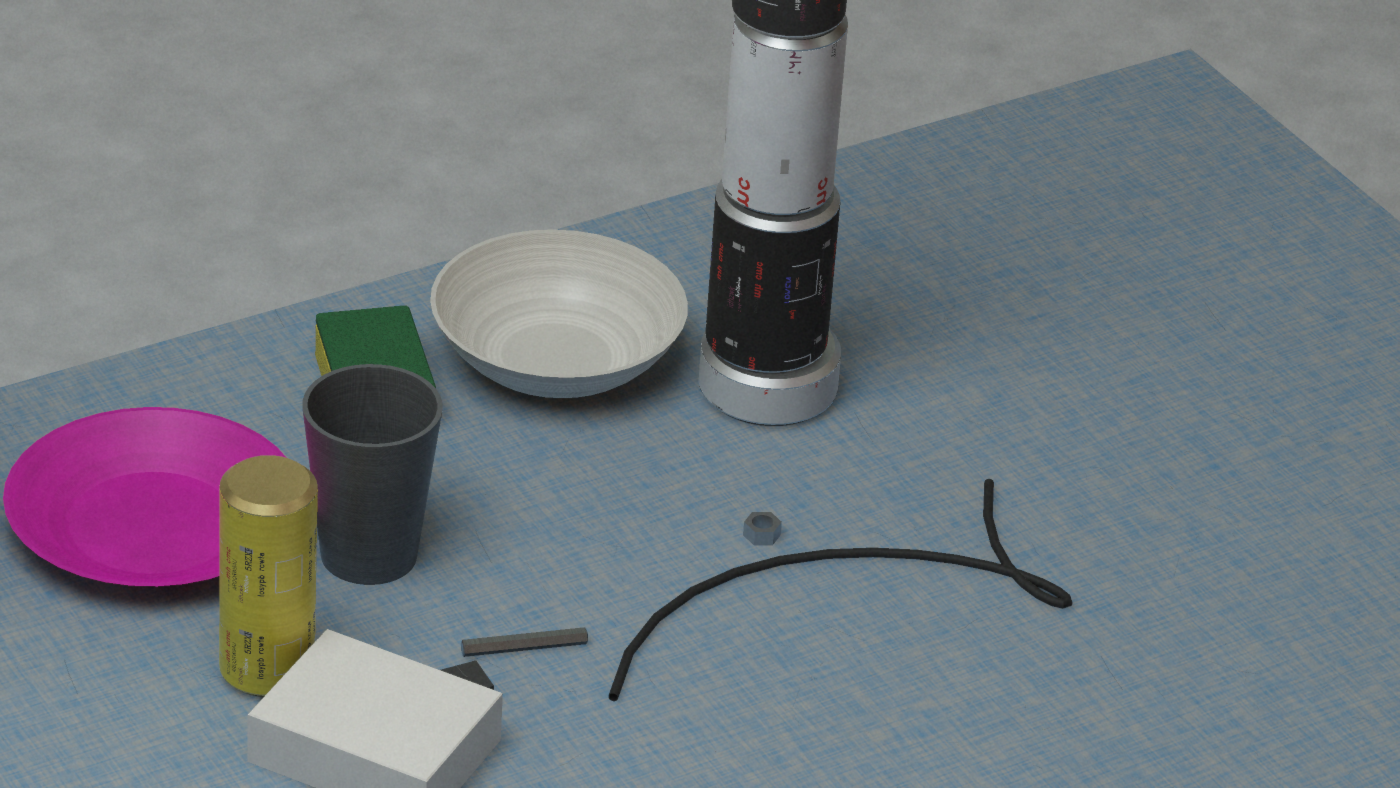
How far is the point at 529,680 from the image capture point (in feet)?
9.06

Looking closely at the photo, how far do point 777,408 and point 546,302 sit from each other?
17.9cm

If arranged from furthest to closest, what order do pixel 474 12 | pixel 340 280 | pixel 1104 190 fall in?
pixel 474 12
pixel 340 280
pixel 1104 190

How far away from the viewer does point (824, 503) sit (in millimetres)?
2911

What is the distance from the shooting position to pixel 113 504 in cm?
286.3

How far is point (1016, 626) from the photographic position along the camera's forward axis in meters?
2.83

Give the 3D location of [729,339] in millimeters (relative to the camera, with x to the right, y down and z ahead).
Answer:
(18, -33, 2944)

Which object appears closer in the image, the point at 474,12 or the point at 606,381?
the point at 606,381

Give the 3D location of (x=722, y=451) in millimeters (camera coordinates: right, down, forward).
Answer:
(13, 34, 2947)

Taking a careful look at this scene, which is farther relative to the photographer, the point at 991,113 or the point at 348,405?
the point at 991,113

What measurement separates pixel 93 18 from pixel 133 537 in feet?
6.14

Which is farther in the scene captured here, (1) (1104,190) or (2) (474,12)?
(2) (474,12)

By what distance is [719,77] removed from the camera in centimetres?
462.4

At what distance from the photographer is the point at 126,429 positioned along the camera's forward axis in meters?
2.90

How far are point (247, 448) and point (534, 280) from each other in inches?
9.78

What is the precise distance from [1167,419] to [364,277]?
1.45 metres

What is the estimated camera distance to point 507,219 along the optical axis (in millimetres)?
4412

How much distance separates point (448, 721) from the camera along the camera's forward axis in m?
2.67

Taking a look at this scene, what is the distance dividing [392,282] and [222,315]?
47.92 inches

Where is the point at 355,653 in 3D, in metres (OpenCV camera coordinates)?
(-0.190, 0.143, 2.717)

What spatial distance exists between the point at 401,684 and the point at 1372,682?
55.7 cm

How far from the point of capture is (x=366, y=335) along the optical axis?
2.97m

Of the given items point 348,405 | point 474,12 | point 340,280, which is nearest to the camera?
point 348,405
